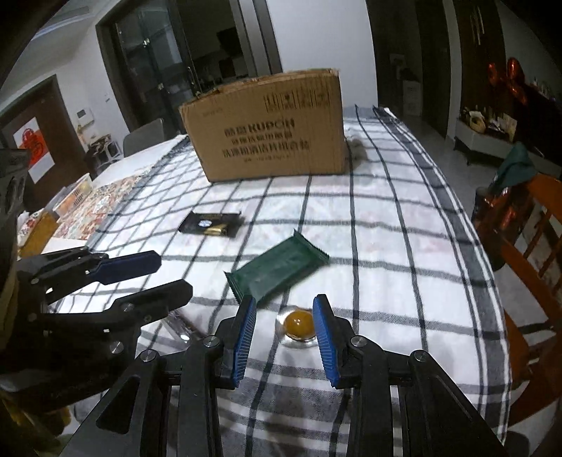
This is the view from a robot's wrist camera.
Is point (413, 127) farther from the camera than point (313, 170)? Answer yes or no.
yes
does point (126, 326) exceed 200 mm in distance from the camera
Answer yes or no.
no
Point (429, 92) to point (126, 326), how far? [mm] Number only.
3528
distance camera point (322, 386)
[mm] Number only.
130
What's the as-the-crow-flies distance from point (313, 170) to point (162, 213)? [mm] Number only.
261
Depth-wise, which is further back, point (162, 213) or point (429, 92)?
point (429, 92)
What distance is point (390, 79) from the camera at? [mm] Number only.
2296
